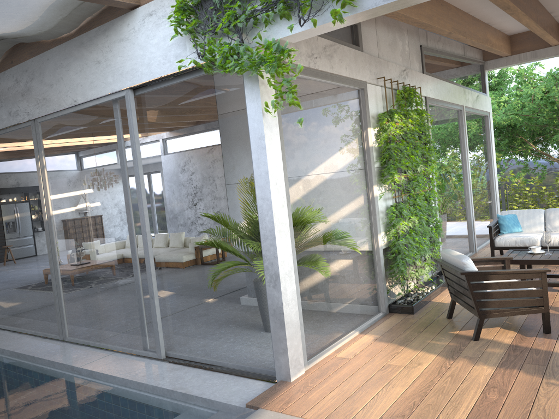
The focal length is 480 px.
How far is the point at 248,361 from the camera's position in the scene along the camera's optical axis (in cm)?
433

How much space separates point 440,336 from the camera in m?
4.63

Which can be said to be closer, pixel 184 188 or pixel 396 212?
pixel 184 188

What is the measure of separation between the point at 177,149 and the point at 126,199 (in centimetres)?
84

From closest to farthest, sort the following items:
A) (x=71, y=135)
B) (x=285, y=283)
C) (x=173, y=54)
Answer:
(x=285, y=283) → (x=173, y=54) → (x=71, y=135)

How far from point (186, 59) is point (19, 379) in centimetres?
365

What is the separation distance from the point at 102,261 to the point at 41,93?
6.99ft

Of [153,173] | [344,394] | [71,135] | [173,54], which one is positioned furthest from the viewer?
[71,135]

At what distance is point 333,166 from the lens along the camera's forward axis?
15.8 ft

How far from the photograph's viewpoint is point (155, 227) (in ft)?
16.0

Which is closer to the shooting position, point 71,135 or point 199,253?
point 199,253

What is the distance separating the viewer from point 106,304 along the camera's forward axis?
537cm

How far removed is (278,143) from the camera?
3.99 meters

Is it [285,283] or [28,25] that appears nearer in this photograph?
[285,283]

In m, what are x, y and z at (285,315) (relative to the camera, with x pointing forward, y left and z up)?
(3.93, -0.05, -0.86)

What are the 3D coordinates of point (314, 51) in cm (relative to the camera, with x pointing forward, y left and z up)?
(454, -33, 149)

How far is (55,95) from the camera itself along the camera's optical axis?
5.49 meters

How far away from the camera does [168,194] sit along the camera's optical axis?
15.5ft

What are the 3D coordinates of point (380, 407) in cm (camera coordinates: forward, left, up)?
(336, -70, -138)

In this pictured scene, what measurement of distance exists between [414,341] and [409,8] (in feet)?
11.4

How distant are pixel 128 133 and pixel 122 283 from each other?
62.3 inches

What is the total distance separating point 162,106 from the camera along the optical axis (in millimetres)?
4628

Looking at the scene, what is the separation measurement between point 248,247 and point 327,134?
55.6 inches
